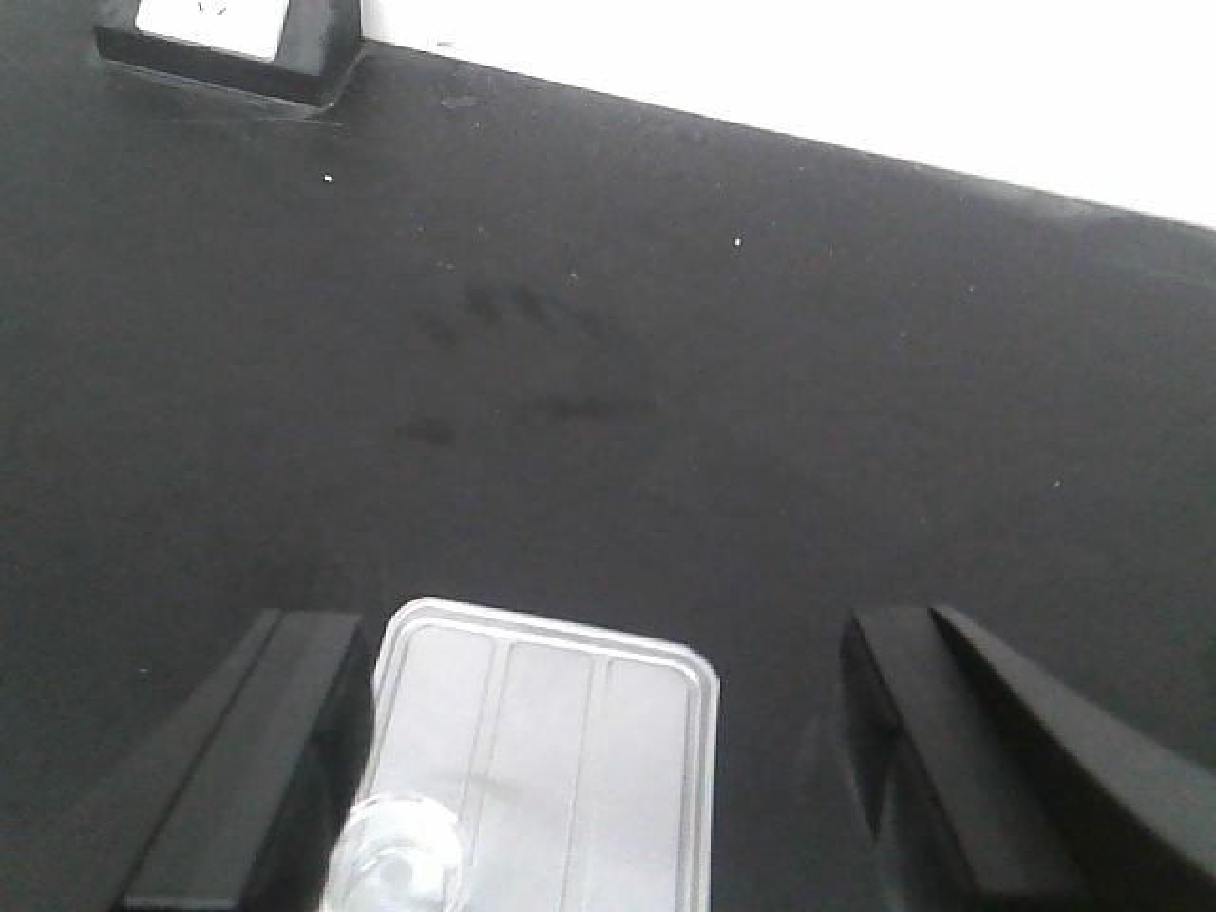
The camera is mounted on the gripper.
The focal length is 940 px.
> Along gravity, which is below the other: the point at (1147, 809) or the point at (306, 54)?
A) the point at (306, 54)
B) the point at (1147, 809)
A
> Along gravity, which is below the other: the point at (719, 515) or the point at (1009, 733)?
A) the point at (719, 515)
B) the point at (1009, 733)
A
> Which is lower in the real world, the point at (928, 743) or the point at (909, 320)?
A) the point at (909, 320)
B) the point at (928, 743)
A
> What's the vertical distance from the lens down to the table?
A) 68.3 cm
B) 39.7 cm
B
